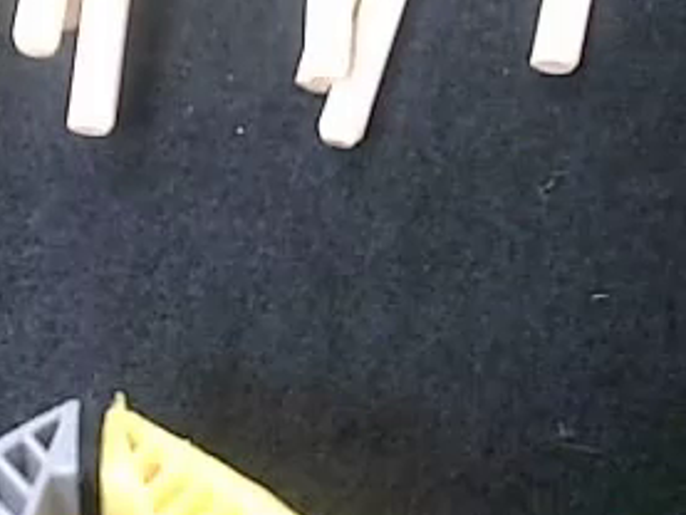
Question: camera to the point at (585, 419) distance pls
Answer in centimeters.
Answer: ~14.8 cm

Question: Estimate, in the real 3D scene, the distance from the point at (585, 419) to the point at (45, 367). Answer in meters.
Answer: ~0.068 m

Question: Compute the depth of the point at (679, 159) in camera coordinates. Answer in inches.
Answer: ~6.1 in

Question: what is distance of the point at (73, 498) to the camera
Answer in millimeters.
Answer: ~115 mm

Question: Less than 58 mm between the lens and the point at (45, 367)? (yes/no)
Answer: no

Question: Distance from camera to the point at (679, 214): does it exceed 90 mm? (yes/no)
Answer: yes

